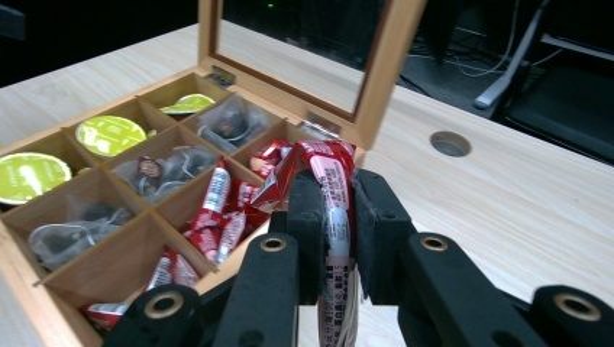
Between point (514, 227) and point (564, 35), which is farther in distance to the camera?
point (564, 35)

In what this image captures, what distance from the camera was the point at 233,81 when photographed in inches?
13.03

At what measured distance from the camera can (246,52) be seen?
332mm

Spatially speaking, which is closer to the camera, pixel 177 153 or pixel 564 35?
pixel 177 153

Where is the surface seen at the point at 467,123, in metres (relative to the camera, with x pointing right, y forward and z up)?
(0.216, 0.422, 0.067)

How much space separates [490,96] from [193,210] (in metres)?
1.755

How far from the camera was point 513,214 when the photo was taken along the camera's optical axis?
0.313m

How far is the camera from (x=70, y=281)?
7.43 inches

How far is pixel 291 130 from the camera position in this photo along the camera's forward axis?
288 millimetres

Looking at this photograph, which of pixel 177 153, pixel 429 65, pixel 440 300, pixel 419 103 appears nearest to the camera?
pixel 440 300

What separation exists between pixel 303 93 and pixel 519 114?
77.7 cm

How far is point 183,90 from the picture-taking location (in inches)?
13.68

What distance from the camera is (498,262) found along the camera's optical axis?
275 mm

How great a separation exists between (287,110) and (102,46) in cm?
77.0

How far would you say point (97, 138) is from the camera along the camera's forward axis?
274mm

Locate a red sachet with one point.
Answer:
(333,210)

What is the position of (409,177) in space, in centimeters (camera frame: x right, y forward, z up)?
(11.3, 34.7, -0.4)

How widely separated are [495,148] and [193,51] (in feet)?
1.640
